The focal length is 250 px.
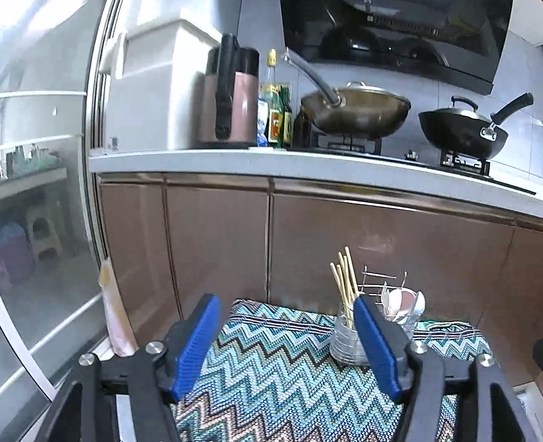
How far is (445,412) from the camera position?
0.240 metres

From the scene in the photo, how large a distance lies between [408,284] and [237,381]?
0.397 meters

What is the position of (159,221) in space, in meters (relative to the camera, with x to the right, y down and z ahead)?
(-0.278, -0.002, 0.581)

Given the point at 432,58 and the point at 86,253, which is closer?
the point at 432,58

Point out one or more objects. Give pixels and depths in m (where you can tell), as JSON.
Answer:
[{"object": "chopsticks", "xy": [343, 277], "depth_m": 0.387}, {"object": "glass sliding door", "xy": [25, 201]}]

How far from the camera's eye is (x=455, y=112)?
1.643ft

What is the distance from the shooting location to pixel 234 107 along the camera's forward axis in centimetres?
51.4

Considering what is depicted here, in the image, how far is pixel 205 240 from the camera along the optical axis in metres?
0.561

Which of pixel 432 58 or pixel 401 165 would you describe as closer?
pixel 401 165

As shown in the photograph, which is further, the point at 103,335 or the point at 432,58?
the point at 103,335

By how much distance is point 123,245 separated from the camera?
0.643m

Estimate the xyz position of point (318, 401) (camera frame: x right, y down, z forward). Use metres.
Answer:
(0.068, 0.278, 0.310)

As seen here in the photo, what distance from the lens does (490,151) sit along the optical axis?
0.502m

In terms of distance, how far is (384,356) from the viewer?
6.7 cm

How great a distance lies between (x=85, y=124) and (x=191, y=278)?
0.714 m

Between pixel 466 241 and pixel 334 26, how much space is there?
0.844 m

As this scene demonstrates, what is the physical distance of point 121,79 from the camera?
1.646 ft

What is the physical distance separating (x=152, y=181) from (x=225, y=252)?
249 mm
